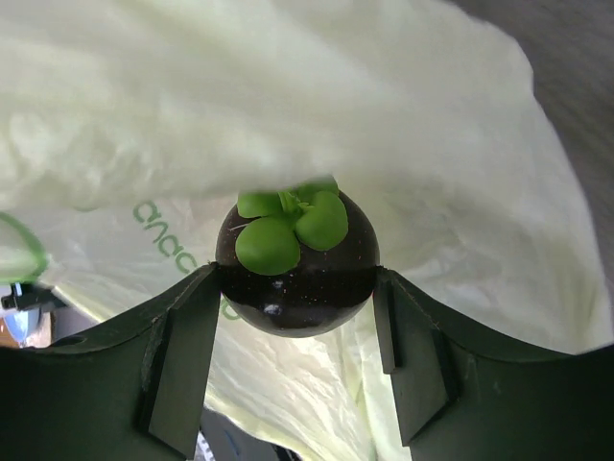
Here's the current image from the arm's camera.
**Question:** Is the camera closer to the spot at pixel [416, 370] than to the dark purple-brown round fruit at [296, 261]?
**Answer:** yes

